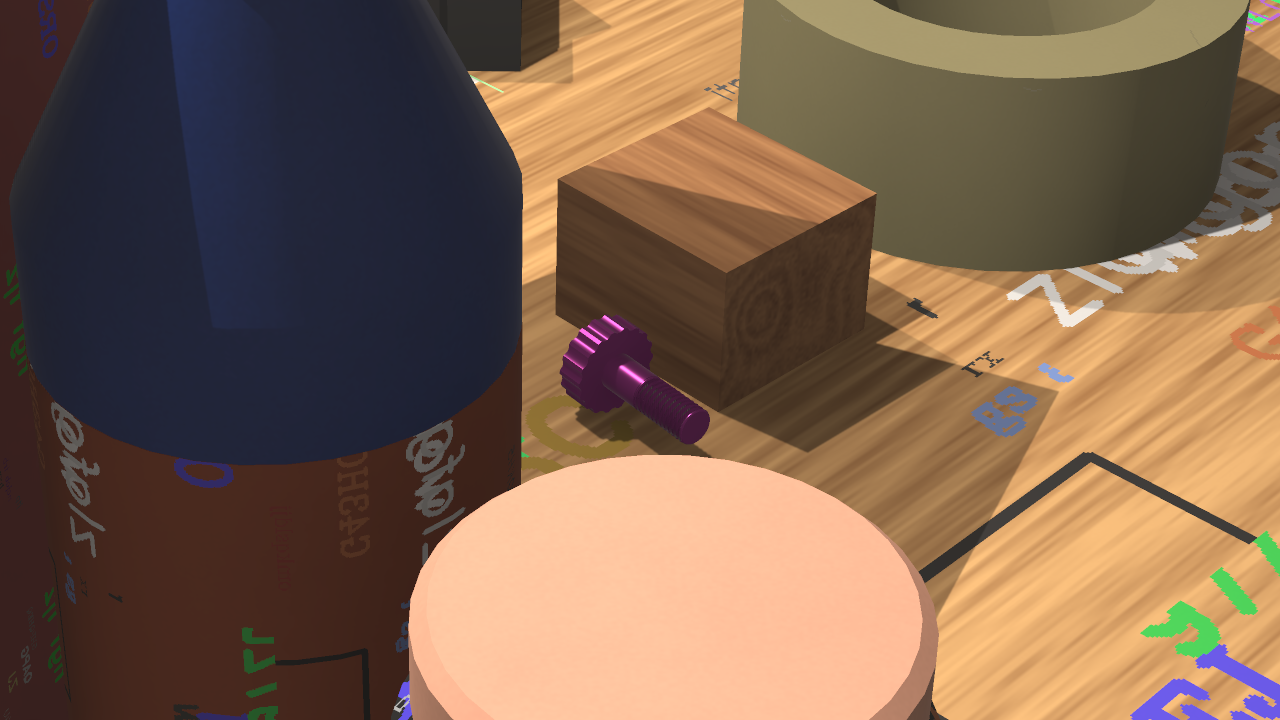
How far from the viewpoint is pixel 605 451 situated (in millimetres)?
539

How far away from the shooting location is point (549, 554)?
1.022ft

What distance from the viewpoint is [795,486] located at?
1.061 ft

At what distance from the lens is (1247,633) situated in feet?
1.639

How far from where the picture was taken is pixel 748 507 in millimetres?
320

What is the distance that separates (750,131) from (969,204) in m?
0.051

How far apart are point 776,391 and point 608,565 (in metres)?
0.250

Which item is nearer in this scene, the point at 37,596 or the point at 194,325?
the point at 194,325

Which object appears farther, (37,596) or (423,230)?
(37,596)

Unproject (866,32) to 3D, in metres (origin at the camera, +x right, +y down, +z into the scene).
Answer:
(0.048, -0.070, 0.585)

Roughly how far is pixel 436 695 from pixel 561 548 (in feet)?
0.088

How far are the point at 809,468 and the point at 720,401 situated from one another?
0.025 m

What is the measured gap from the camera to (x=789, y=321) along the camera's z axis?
21.88 inches

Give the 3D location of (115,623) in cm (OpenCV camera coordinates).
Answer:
(-6.8, 3.4, 35.5)

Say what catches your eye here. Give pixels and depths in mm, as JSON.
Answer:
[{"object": "block", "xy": [716, 253], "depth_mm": 538}]

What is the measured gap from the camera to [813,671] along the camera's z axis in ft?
0.972

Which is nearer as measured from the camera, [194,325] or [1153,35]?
[194,325]

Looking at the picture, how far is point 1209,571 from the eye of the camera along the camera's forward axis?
51.4 cm
